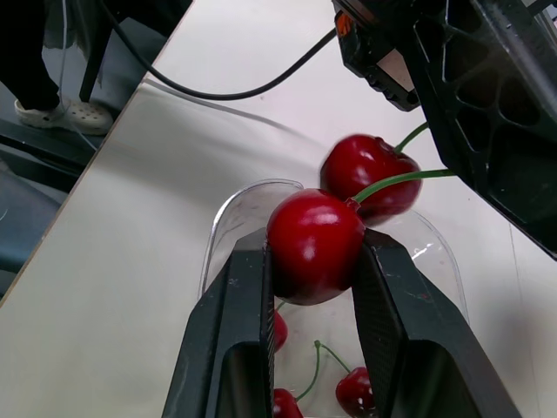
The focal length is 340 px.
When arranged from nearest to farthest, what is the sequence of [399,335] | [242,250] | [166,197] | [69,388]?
[399,335] < [242,250] < [69,388] < [166,197]

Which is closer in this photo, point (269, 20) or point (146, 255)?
point (146, 255)

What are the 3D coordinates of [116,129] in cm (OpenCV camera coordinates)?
(-13.2, -6.9, 27.9)

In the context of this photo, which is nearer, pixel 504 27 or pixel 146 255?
pixel 504 27

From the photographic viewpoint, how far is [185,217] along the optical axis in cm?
25.6

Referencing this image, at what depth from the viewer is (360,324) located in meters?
0.080

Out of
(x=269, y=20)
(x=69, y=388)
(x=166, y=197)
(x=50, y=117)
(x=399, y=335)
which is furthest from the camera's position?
(x=50, y=117)

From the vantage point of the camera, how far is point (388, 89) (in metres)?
0.124

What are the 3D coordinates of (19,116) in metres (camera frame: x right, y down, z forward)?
(-0.780, -0.295, 1.027)

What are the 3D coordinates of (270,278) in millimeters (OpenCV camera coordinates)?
(-1, 14, 73)

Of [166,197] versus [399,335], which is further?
[166,197]

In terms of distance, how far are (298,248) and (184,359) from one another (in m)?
0.034

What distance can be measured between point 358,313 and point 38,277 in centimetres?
21.6

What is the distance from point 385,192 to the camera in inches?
4.00

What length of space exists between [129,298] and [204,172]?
0.111 meters

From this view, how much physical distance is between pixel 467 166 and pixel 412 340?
4.2 centimetres

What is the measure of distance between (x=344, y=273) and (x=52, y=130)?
126.0cm

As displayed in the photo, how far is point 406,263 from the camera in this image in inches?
2.80

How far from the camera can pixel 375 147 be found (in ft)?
0.323

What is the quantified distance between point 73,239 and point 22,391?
0.091 metres

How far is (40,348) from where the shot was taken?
19.7 centimetres

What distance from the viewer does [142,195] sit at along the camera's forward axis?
256mm

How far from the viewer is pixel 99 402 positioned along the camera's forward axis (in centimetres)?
19.2
